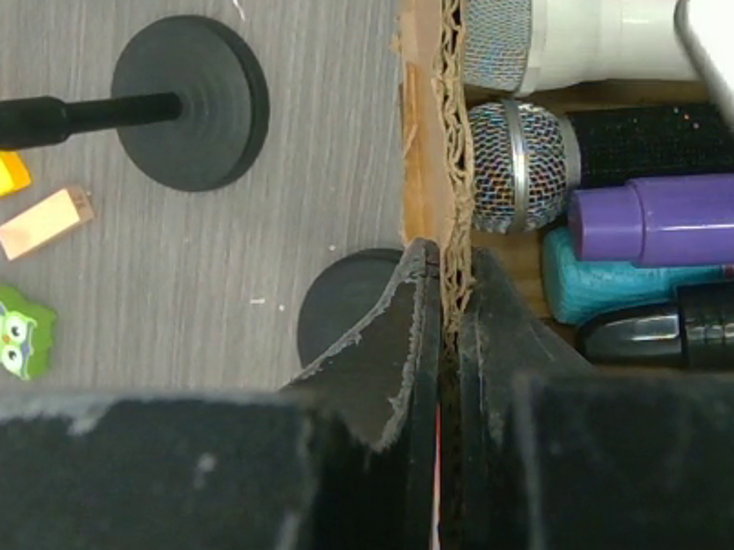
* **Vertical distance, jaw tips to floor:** 279 mm.
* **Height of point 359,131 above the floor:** 0 mm.
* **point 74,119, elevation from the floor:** 104 mm.
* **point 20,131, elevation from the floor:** 137 mm.
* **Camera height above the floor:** 416 mm.
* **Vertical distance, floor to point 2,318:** 17 mm.
